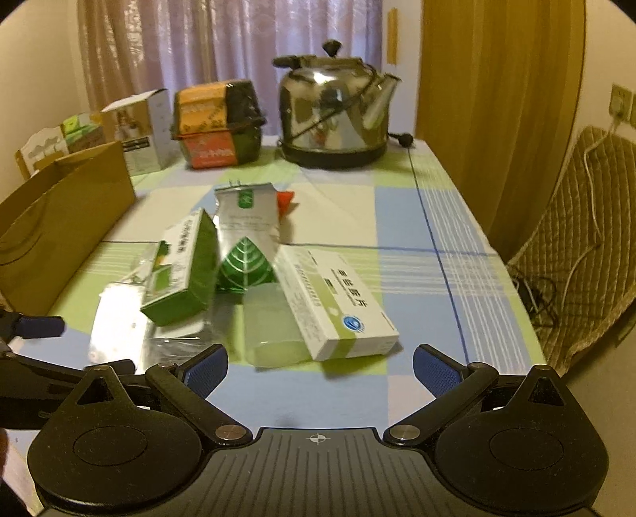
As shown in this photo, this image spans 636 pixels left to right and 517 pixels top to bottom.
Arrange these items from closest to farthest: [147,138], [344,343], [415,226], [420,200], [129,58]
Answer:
[344,343] → [415,226] → [420,200] → [147,138] → [129,58]

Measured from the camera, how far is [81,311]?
0.925 feet

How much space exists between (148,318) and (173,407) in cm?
19.1

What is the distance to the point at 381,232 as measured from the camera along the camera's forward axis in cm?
37.7

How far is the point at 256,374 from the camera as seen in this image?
0.764ft

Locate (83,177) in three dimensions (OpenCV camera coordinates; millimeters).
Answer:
(-353, -150, 328)

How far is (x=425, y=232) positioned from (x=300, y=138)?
0.955 ft

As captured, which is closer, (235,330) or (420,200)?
(235,330)

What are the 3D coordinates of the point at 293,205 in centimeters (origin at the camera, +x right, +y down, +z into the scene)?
(-3.4, -10.6, 43.4)

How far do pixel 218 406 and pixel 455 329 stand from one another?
0.22 m

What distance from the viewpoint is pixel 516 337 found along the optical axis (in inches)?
9.53

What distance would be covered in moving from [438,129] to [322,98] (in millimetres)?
357

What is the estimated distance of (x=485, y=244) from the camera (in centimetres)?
35.3

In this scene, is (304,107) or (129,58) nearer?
(304,107)

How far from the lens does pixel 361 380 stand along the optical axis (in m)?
0.23

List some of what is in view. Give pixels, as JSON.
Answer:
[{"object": "clear plastic case", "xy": [115, 322]}]

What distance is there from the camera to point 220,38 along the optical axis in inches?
42.42

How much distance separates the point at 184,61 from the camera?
1.14 meters
